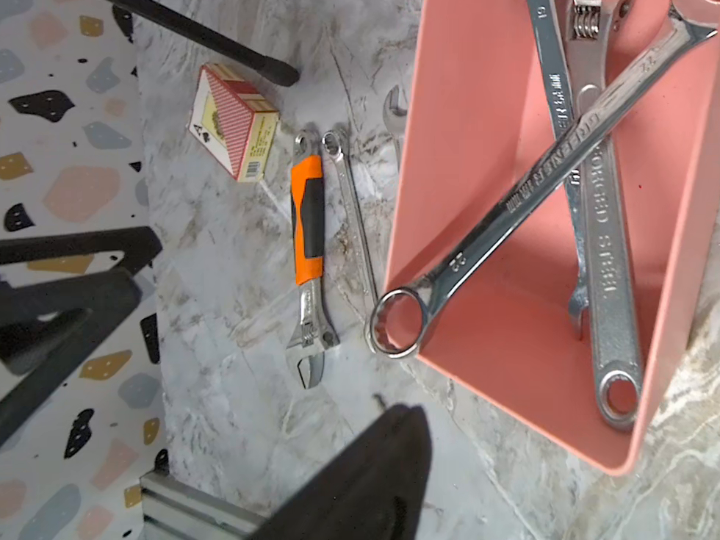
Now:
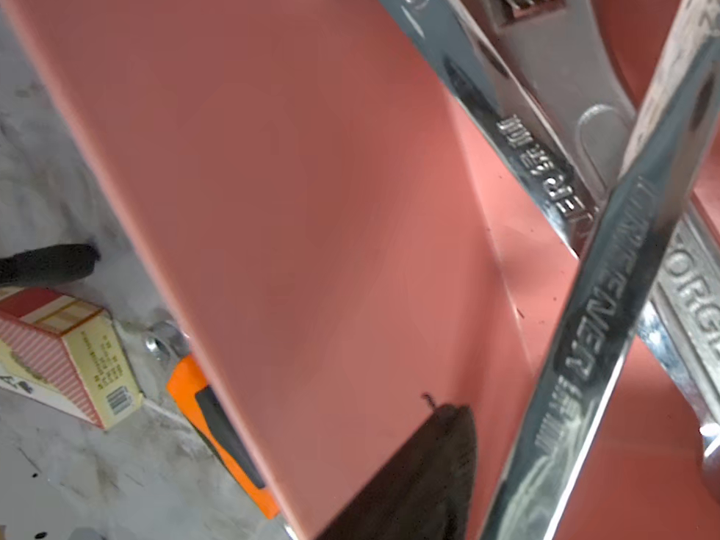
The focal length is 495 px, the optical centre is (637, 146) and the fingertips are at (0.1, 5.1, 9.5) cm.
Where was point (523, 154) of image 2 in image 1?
[554, 92]
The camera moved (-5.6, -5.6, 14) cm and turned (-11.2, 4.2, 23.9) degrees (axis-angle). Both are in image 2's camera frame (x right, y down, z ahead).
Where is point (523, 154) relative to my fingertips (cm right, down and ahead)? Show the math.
Same point in image 1: (554, 92)
Lens distortion: small
With the camera's turn undone = (554, 92) rotated by (11.2, -4.2, -23.9) degrees = (477, 41)
Parallax in y = 41 − 154 = -113 px
Pixels from centre = 41 − 146 = -105 px
Depth = (focal length × move down − pixels from centre × move ahead) / parallax = (495 × (-5.6) − (-105) × 14) / (-113) = (-2772 − (-1470)) / (-113) = -1302 / (-113) = 11.5 cm
Right of the camera = (x − centre x) × depth / focal length = (523 − 637) × 11.5 / 495 = -2.6 cm
Down from the camera = (y − centre y) × depth / focal length = (154 − 146) × 11.5 / 495 = 0.2 cm
From the fingertips = (right, down, depth) − fingertips = (-2.6, 0.2, 11.5) − (0.1, 5.1, 9.5) = (-2.7, -4.9, 2.0) cm
Would closing now pinch that exact spot? no
